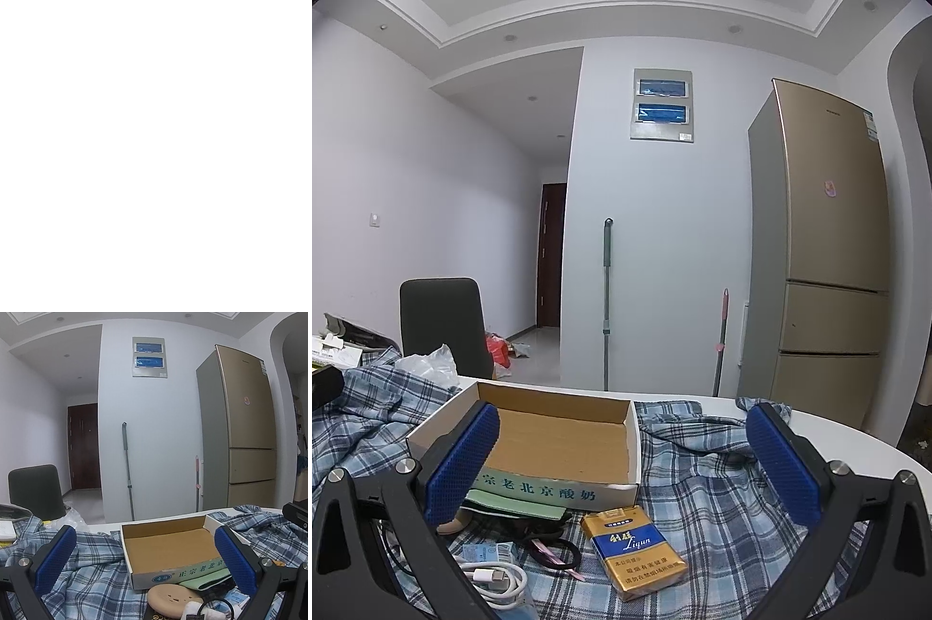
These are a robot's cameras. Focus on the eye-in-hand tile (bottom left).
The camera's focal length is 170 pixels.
(1) The box seen at 173,547 or the plaid shirt seen at 92,579, farther from camera?
A) the plaid shirt B) the box
Solution: B
(2) Point 130,357 or point 266,403, farther from camera?
A) point 266,403 B) point 130,357
Solution: B
(3) Point 223,506 or point 22,412, farther from camera?
A) point 223,506 B) point 22,412
Solution: B
(4) Point 198,590 or point 252,468, farther from camera?
A) point 198,590 B) point 252,468
Solution: B
(5) Checking: how far is point 125,590 from my camera right now?
A) 60.9 centimetres B) 35.9 centimetres C) 12.5 centimetres D) 21.2 centimetres
Solution: D
